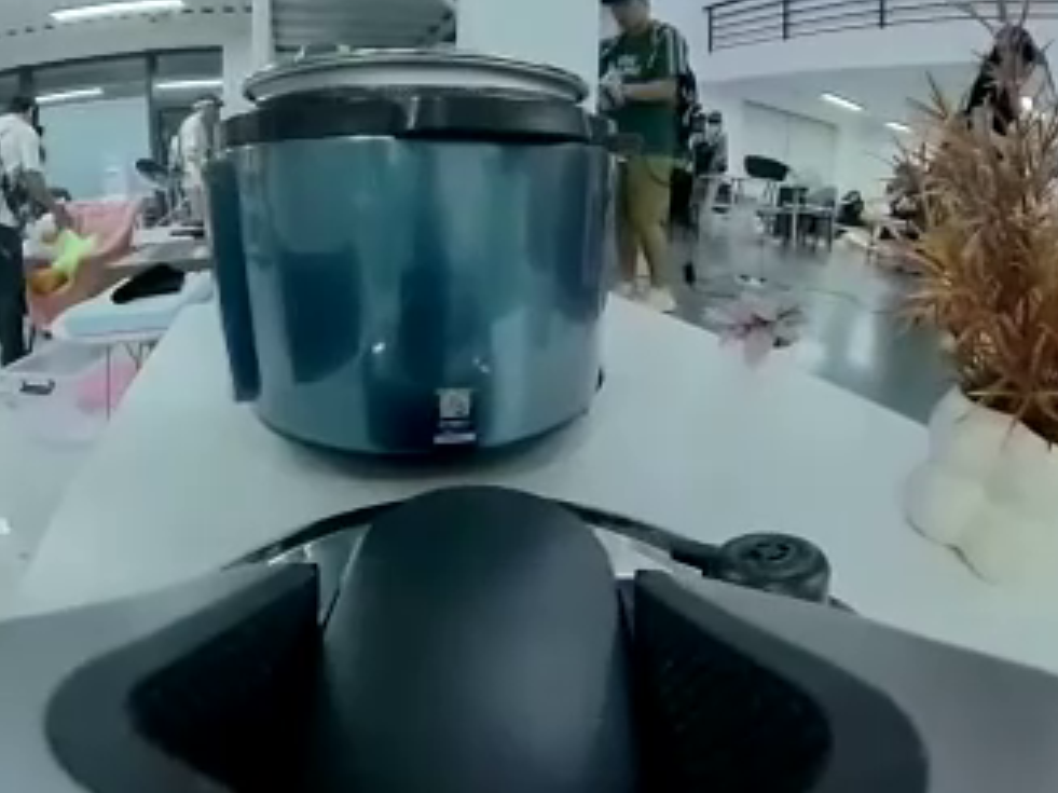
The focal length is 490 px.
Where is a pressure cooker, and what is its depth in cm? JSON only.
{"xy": [409, 208], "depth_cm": 20.6}
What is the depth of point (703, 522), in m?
0.23
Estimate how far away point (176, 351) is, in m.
0.47
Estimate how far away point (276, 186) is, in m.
0.21
